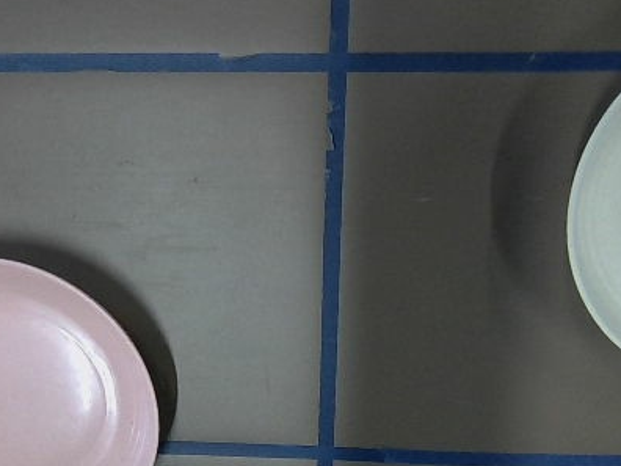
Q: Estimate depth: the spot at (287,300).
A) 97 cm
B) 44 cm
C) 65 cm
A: B
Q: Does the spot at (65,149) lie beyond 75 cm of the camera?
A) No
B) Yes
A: A
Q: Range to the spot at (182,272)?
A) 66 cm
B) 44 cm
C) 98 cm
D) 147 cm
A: B
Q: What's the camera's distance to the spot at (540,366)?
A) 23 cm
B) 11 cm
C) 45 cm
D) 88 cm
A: C
